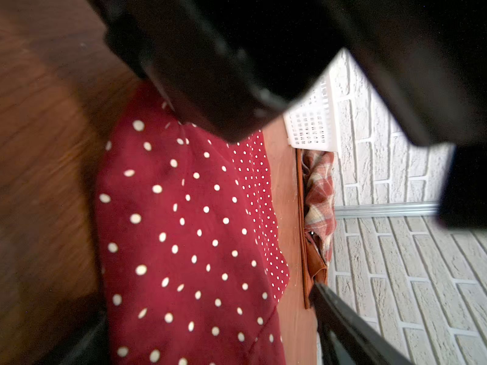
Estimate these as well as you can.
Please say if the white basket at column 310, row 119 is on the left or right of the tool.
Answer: right
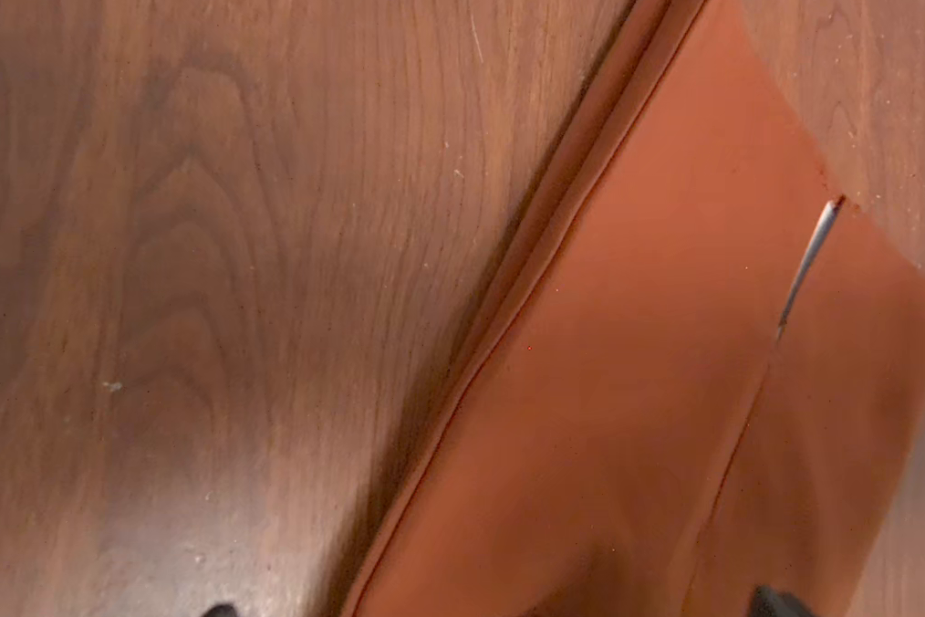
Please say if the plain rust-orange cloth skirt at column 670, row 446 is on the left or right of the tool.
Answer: right
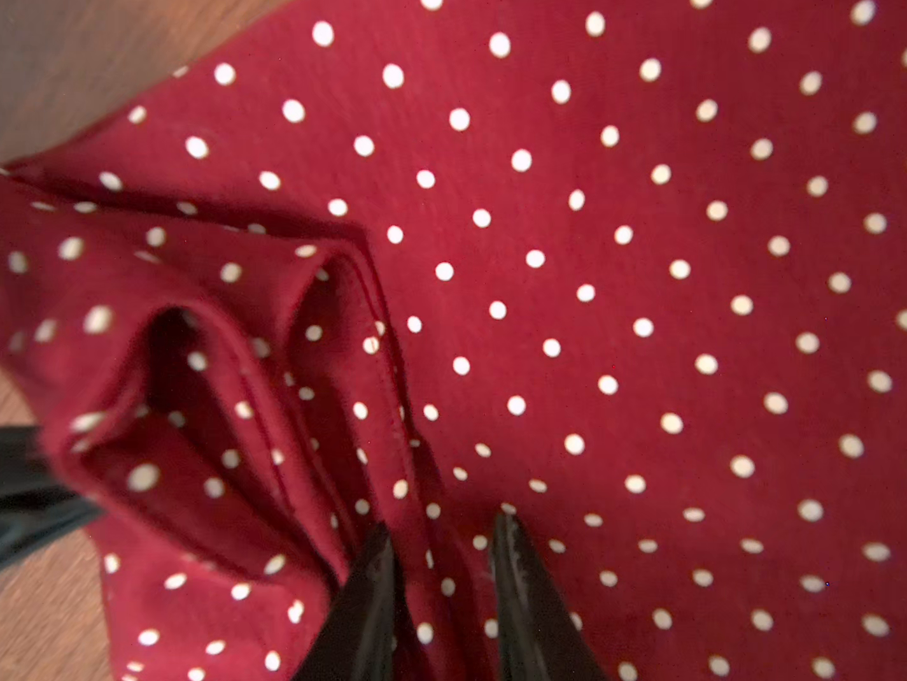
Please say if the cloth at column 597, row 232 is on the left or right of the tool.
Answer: right
